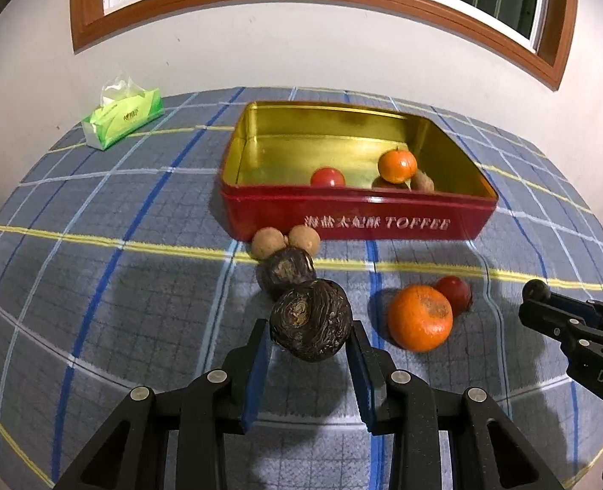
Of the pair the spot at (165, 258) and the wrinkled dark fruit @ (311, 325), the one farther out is the spot at (165, 258).
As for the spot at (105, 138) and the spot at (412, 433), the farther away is the spot at (105, 138).
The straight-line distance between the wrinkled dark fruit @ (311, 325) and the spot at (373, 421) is fifty-one millimetres.
